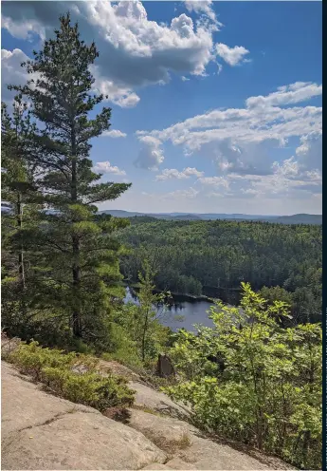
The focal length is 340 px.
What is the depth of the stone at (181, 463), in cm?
393.6
